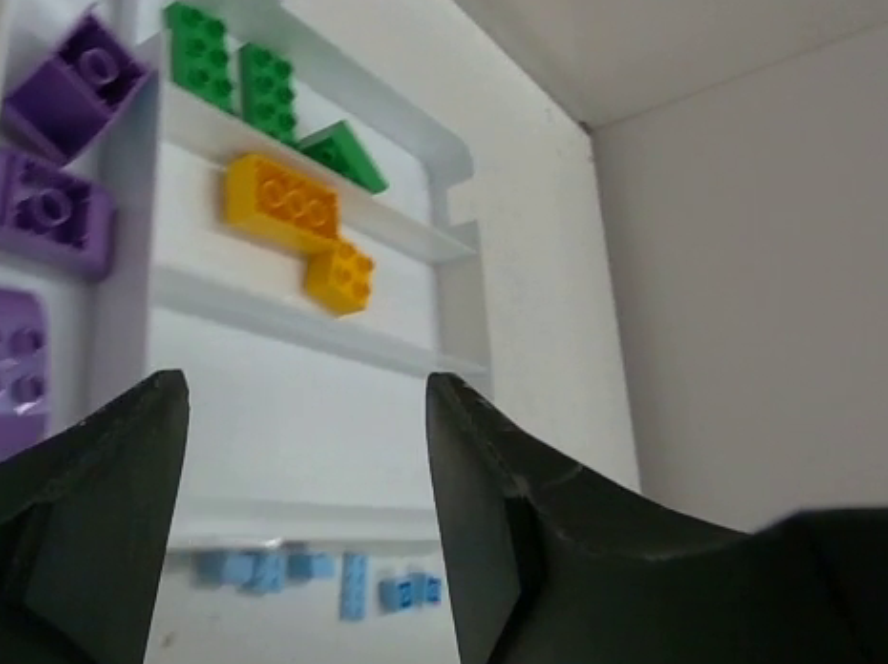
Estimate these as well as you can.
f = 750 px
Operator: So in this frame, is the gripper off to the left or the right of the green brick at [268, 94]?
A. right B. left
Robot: A.
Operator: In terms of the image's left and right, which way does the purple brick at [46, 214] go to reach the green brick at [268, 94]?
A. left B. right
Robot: B.
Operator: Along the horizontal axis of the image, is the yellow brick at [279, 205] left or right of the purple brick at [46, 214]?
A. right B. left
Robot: A.
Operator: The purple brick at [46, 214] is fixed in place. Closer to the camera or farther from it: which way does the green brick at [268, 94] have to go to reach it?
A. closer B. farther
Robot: A.
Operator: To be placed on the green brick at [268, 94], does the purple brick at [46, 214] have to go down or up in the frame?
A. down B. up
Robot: B.
